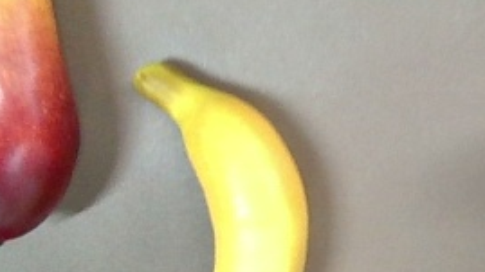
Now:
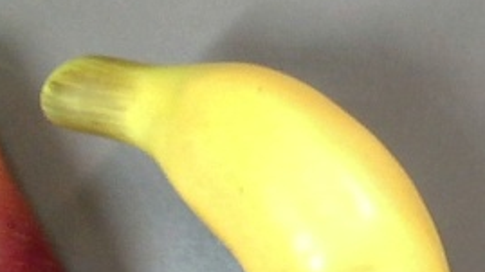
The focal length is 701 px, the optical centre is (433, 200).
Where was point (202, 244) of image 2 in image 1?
[176, 133]
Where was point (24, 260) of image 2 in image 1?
[58, 112]
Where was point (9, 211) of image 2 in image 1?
[57, 77]
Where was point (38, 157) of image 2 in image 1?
[79, 35]
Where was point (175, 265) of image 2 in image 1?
[154, 141]
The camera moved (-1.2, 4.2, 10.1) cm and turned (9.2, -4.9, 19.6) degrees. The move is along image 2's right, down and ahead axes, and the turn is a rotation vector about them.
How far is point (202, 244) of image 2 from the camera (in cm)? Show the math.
Same point in image 1: (176, 133)
Lens distortion: small
With the camera's turn undone = (176, 133) rotated by (-9.2, 4.9, -19.6) degrees = (251, 322)
Shift in y = 322 - 244 = 78 px
Pixels from centre = 322 - 200 = 122 px
Depth = (focal length · move down - pixels from centre · move ahead) / shift = (701 · 4.2 - 122 · 10.1) / 78 = (2944.2 - 1232.2) / 78 = 1712 / 78 = 21.9 cm
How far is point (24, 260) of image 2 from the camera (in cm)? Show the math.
Same point in image 1: (58, 112)
Lens distortion: small
With the camera's turn undone = (58, 112) rotated by (-9.2, 4.9, -19.6) degrees = (140, 341)
Shift in x = 140 - 24 = 116 px
Pixels from centre = 140 - 433 = -293 px
Depth = (focal length · move right - pixels from centre · move ahead) / shift = (701 · (-1.2) - (-293) · 10.1) / 116 = (-841.2 - (-2959.3)) / 116 = 2118.1 / 116 = 18.3 cm
